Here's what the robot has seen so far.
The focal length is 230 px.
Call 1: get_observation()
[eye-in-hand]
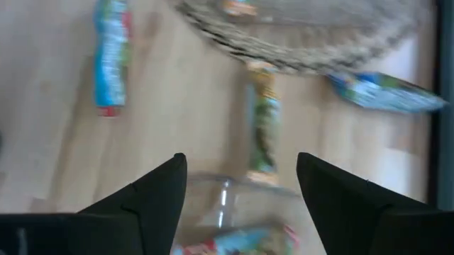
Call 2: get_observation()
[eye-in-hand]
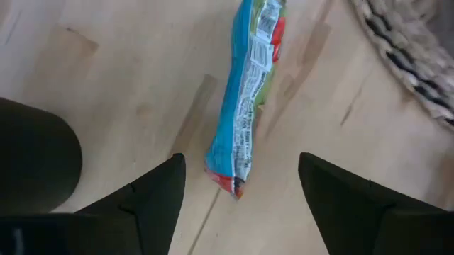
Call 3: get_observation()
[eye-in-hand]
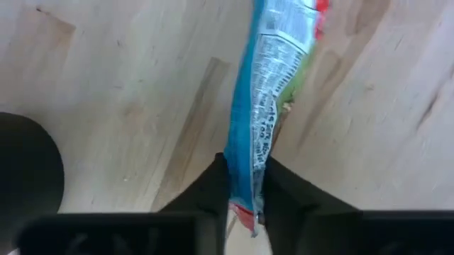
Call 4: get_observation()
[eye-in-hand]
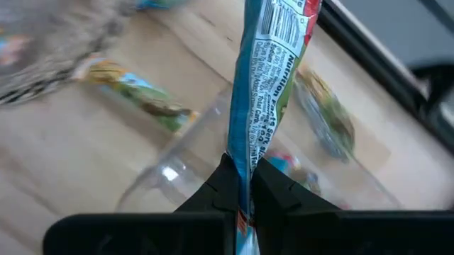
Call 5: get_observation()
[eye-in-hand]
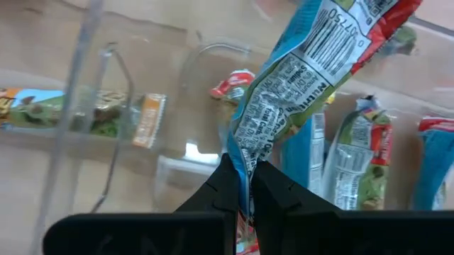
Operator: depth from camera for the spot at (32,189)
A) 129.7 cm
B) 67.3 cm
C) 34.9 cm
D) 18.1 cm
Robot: D
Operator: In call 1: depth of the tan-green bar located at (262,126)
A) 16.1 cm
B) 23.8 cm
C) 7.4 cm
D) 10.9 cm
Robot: B
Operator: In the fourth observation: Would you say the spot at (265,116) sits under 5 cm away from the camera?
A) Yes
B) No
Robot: B
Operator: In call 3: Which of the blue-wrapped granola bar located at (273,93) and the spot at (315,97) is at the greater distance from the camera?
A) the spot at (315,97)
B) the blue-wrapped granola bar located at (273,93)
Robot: A
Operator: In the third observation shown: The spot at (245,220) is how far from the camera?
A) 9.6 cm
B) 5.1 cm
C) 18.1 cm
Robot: A
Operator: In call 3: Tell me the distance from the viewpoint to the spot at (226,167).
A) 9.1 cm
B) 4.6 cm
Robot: A
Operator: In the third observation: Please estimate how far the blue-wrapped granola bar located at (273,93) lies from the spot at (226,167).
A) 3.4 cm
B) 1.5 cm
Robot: A
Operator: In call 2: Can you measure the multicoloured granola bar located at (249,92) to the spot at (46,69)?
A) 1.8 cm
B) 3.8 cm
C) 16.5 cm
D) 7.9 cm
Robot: C
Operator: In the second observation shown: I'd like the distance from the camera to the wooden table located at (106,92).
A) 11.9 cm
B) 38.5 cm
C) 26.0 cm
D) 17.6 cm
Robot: D
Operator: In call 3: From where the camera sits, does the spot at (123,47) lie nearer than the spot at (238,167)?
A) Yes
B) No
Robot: B
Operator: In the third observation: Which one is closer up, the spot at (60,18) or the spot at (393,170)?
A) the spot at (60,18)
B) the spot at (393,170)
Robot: B
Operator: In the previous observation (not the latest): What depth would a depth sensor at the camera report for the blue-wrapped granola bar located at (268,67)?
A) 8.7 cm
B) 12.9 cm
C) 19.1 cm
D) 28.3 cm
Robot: A
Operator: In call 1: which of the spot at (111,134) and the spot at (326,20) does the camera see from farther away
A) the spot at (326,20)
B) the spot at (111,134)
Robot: A
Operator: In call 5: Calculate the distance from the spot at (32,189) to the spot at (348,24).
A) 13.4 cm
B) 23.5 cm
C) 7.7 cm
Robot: B
